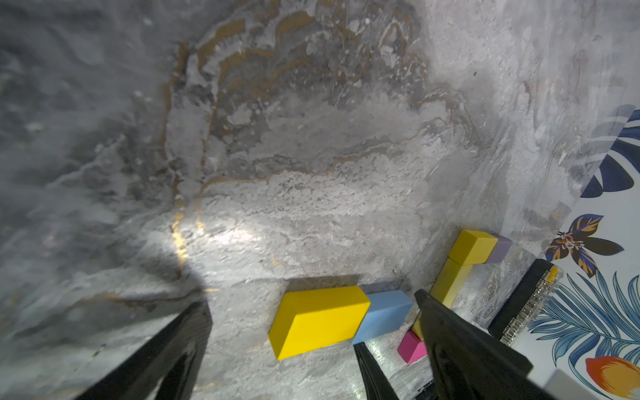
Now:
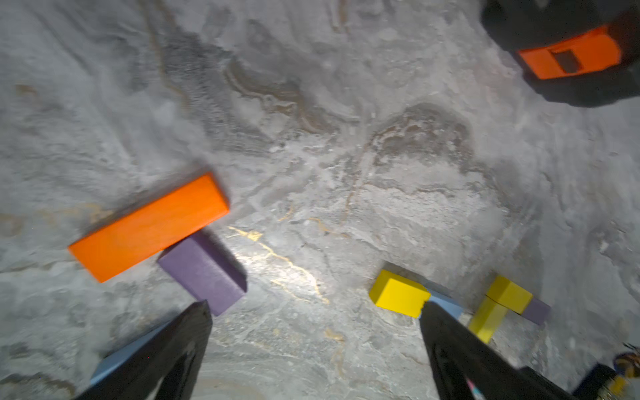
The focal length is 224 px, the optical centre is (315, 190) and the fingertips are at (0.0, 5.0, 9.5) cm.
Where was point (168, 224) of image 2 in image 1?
out of view
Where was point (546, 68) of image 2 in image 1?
out of view
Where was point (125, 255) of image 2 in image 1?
out of view
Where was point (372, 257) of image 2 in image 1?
[277, 294]
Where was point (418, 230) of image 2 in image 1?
[350, 224]
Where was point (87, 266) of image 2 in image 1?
out of view
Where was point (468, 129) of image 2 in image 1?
[420, 14]
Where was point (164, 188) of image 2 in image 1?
out of view
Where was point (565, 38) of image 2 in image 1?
out of view
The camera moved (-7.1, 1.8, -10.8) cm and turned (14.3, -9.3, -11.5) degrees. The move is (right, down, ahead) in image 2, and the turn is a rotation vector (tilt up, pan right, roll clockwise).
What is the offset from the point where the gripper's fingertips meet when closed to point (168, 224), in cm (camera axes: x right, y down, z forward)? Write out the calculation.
Same point in image 1: out of view, so can't triangulate
Depth ≈ 14.6 cm
Right of the camera = (x − centre x) × depth ÷ focal length = (168 − 315) × 14.6 ÷ 224 = -9.6 cm
Down from the camera = (y − centre y) × depth ÷ focal length = (224 − 190) × 14.6 ÷ 224 = 2.2 cm
Offset = (right, down, depth) − fingertips = (-9.6, 2.2, 14.6) − (0.0, 5.0, 9.5) = (-9.6, -2.8, 5.1) cm
Between the fingers? no
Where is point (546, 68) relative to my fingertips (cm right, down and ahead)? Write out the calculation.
Same point in image 1: out of view, so can't triangulate
Depth ≈ 18.7 cm
Right of the camera ≈ 19.5 cm
Down from the camera ≈ -9.5 cm
Offset = (right, down, depth) − fingertips = (19.5, -9.5, 18.7) − (0.0, 5.0, 9.5) = (19.5, -14.5, 9.2) cm
Between the fingers? no
